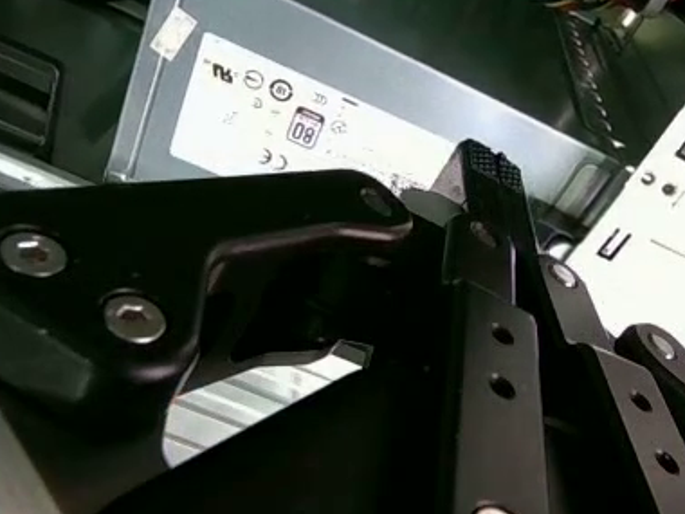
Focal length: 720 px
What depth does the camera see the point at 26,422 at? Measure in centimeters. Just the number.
7.3
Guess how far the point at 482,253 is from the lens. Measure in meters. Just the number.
0.113
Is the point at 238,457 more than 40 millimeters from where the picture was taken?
yes
